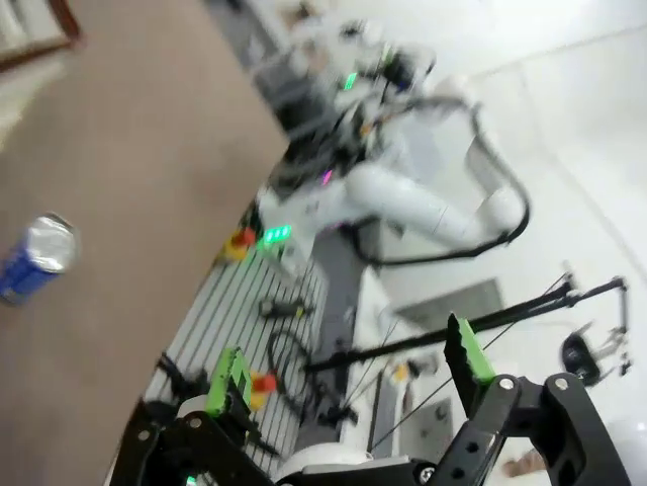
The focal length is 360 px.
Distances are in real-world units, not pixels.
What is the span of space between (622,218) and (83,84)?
3822 mm

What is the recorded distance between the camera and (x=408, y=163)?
9.135 feet

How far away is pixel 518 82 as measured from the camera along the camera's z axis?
3.732 meters

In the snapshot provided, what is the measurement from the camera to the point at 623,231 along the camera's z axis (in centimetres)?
254.3

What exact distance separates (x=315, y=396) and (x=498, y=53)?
14.449ft

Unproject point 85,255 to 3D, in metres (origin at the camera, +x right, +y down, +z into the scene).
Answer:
(-0.306, -0.004, 0.387)

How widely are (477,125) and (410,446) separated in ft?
3.289

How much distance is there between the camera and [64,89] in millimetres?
393

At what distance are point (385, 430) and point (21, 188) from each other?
1131mm

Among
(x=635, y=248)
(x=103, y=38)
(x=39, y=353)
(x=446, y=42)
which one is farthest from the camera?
(x=446, y=42)

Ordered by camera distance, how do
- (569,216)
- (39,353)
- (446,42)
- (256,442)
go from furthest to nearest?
(446,42), (569,216), (256,442), (39,353)

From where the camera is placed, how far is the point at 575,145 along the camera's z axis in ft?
12.464

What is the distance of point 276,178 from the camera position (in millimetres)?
3142

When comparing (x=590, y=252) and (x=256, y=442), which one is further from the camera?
(x=590, y=252)

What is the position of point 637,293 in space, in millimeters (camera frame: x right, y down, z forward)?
(2383, 264, 2114)

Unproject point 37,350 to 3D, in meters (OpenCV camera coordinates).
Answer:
(-0.313, 0.098, 0.293)

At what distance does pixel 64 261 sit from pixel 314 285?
1.002m

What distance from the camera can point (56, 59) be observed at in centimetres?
20.8

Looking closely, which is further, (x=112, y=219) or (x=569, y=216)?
(x=569, y=216)

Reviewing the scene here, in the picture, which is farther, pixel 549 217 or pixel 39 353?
pixel 549 217

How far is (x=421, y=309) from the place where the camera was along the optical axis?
44.58 inches

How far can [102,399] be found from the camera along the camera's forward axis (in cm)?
34.8

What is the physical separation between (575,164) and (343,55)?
298.9cm
